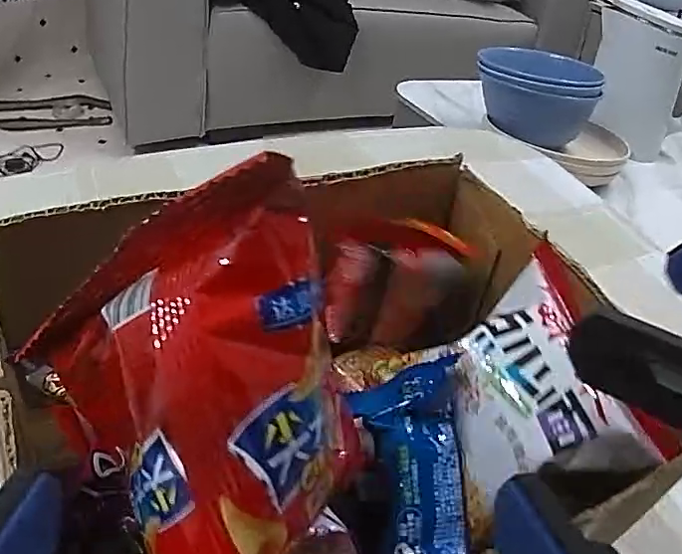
> In this image, is pixel column 531, row 416 over 0.17 m away from the camera?
[A] No [B] Yes
B
> In this picture, how far from the camera is pixel column 369, row 516?
[A] 0.1 m [B] 0.2 m
B
> Tell me: pixel column 252, row 103 or pixel column 549, row 9, which is nearer the camera?
[A] pixel column 252, row 103 [B] pixel column 549, row 9
A
> camera to pixel column 393, row 0 distance pls
[A] 2.0 m [B] 3.2 m [C] 1.2 m
A
> Report the depth value at pixel column 581, row 3.
[A] 0.7 m [B] 1.2 m [C] 2.2 m
C
> Find the distance between pixel column 166, row 136 and the camera.
[A] 2.8 m [B] 1.8 m [C] 6.9 m [D] 4.4 m
B
> Give the 3D distance separating pixel column 166, row 136 and pixel column 252, row 103.
[A] 0.6 m [B] 1.3 m [C] 0.3 m
C
